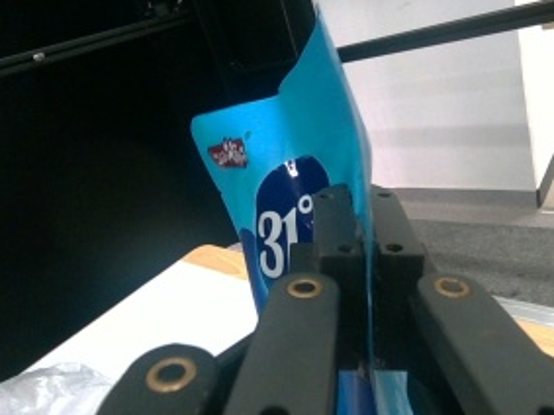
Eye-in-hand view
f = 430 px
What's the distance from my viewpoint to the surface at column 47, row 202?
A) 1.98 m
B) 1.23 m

B

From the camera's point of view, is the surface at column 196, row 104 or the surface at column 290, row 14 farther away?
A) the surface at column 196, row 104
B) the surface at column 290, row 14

A

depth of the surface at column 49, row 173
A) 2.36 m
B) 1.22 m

B

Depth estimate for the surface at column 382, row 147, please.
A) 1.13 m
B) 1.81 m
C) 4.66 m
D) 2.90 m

B

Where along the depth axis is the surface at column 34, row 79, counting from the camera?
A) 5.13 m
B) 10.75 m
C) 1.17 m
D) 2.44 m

C

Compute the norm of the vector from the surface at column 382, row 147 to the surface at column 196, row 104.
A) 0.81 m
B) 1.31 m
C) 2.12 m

A

